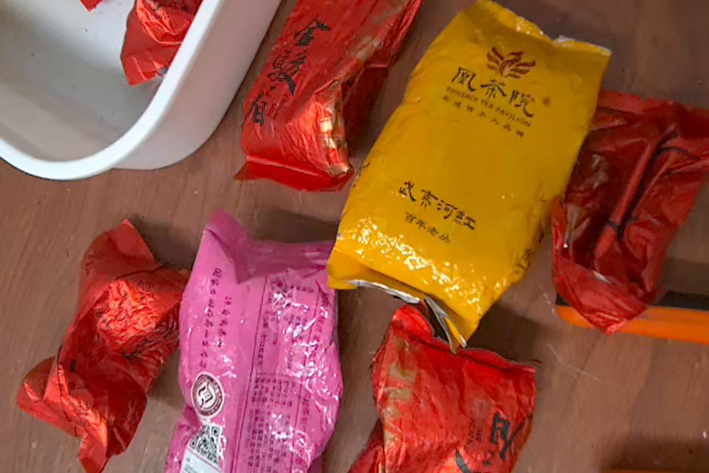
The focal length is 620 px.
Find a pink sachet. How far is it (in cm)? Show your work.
Pixel: (257, 309)
Edges: (182, 391), (338, 405)
Apparent size = √((338 − 182)² + (405 − 391)²) = 157 px
Actual size ≈ 5.7 cm
Depth = focal length × actual size ÷ apparent size = 620 × 5.7 ÷ 157 = 22.5 cm
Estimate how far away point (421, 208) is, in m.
0.204
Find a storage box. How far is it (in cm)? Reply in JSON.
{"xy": [11, 68], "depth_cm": 30.6}
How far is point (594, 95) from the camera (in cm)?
20.4
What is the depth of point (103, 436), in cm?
23.4
